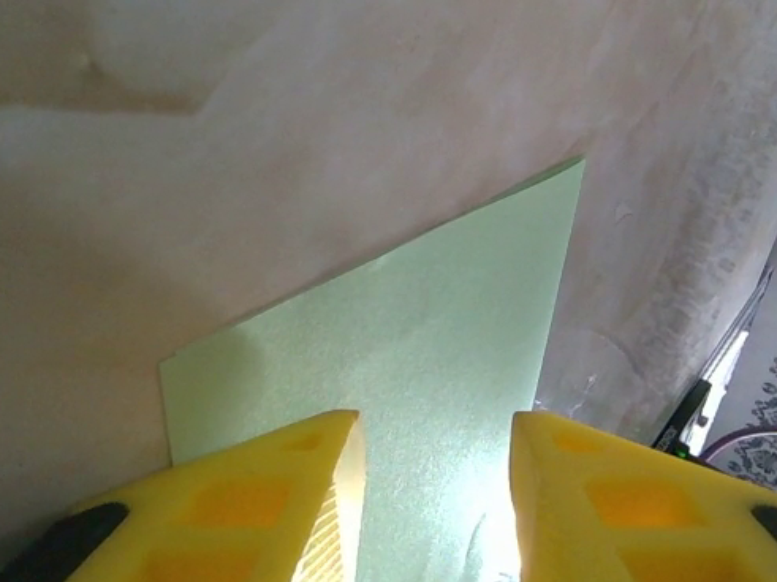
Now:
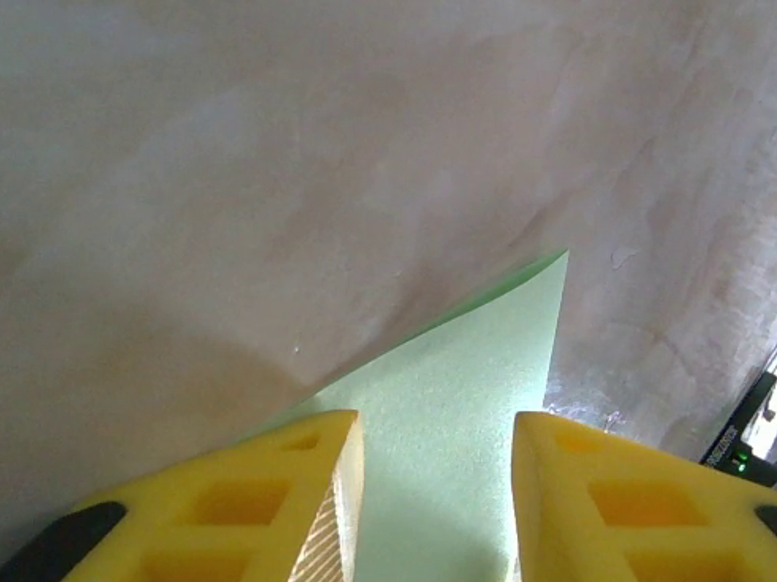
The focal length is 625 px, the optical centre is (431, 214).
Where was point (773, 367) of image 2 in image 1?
[706, 376]
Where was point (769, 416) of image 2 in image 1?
[702, 422]
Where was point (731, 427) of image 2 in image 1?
[671, 427]
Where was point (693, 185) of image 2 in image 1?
[677, 162]
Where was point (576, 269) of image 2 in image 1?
[588, 212]
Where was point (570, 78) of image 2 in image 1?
[613, 22]
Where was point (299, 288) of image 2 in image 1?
[411, 150]
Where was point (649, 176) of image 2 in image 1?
[650, 140]
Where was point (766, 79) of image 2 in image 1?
[737, 78]
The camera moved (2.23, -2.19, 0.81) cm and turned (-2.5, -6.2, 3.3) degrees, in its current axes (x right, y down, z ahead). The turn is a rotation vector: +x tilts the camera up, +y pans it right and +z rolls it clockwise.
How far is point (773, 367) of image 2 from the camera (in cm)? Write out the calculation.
In image 1: (706, 376)
Lens distortion: small
With the camera's turn undone = (706, 376) rotated by (2.5, 6.2, -3.3) degrees = (796, 337)
Parallax in y = 337 − 367 = -30 px
Pixels from centre = 337 − 214 = 123 px
Depth = (focal length × move down − pixels from centre × move ahead) ÷ parallax = (625 × (-2.19) − 123 × 0.81) ÷ (-30) = (-1368.75 − 99.63) ÷ (-30) = -1468.38 ÷ (-30) = 48.9 cm
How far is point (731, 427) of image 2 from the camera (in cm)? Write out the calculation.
In image 1: (671, 427)
Lens distortion: small
With the camera's turn undone = (671, 427) rotated by (2.5, 6.2, -3.3) degrees = (760, 390)
Parallax in y = 390 − 427 = -37 px
Pixels from centre = 390 − 214 = 176 px
Depth = (focal length × move down − pixels from centre × move ahead) ÷ parallax = (625 × (-2.19) − 176 × 0.81) ÷ (-37) = (-1368.75 − 142.56) ÷ (-37) = -1511.31 ÷ (-37) = 40.8 cm
